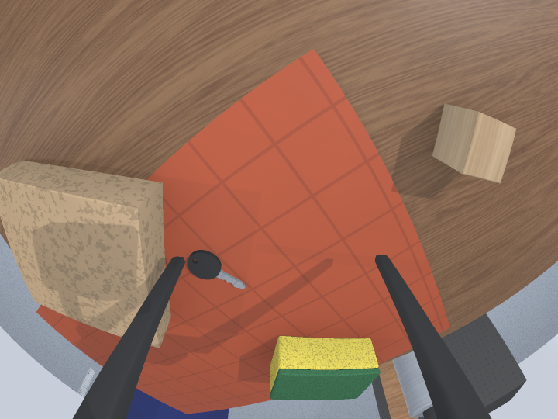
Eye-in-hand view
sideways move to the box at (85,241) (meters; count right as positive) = -0.114
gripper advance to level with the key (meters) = 0.023
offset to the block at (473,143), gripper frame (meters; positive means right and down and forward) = (0.097, -0.071, -0.006)
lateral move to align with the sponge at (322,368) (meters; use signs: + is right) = 0.034
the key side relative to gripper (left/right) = left
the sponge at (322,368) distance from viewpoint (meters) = 0.184
